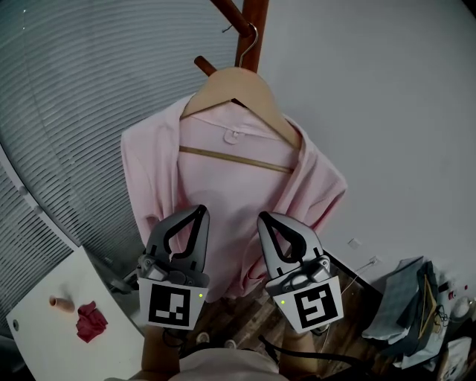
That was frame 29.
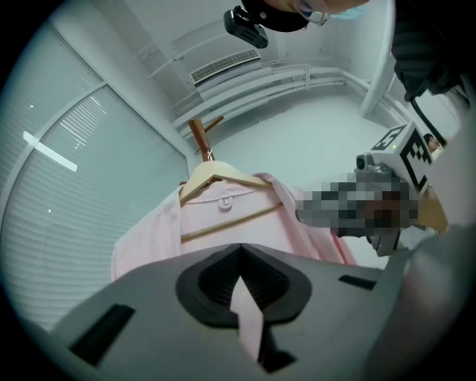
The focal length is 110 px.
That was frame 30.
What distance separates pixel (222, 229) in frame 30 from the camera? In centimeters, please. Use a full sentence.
From where the picture was taken, pixel (222, 229) in frame 30 is about 20.2 centimeters away.
